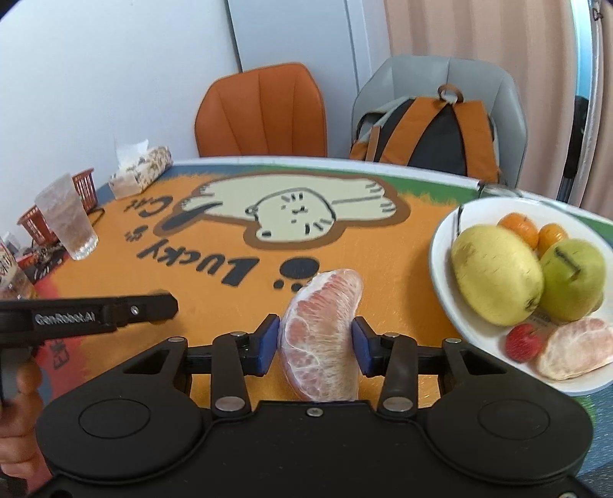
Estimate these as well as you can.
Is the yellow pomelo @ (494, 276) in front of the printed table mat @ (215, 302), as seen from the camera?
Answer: yep
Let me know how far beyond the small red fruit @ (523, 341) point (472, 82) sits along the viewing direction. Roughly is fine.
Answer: 402 mm
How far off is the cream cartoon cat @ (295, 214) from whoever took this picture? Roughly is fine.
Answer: 337 mm
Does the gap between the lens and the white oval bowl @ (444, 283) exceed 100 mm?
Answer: yep
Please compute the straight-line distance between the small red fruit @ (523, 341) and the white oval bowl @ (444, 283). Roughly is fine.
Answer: 71 mm
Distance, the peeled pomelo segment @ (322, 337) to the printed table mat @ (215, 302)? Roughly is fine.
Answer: 153 mm
